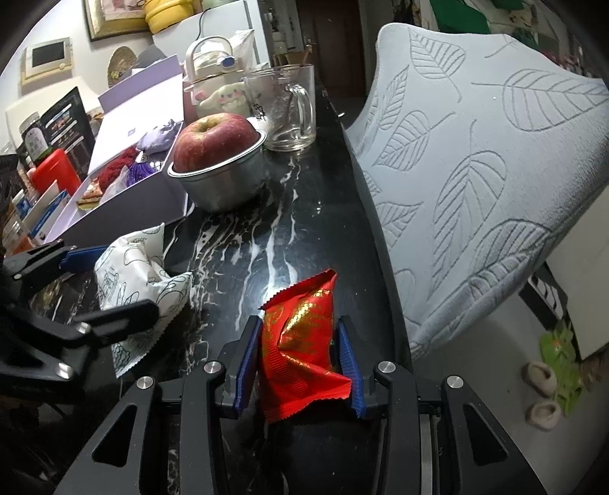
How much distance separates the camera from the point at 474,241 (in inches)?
7.11

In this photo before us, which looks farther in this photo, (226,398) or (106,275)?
(106,275)

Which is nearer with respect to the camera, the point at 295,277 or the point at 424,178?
the point at 295,277

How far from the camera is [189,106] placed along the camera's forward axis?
353mm

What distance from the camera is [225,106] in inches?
12.07

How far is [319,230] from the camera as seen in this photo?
0.598ft

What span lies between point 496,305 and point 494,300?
0.036 feet

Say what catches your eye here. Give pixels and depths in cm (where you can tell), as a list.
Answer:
- glass mug (284, 110)
- grey leaf-patterned cushion (476, 171): 17.6 cm

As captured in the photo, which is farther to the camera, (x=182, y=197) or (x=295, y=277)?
(x=182, y=197)

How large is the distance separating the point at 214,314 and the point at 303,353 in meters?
0.079

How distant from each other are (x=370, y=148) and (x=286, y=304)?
1.243 ft

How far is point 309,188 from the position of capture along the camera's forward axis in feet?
0.722

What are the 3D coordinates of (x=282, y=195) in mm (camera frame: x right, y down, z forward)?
(-16, -61, 218)

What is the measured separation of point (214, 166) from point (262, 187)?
0.253 ft

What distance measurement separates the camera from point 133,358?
113mm

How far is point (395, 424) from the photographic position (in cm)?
5.0

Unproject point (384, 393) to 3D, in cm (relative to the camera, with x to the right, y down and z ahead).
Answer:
(2.9, 4.5, 6.6)

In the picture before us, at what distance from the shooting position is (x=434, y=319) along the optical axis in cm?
22.6
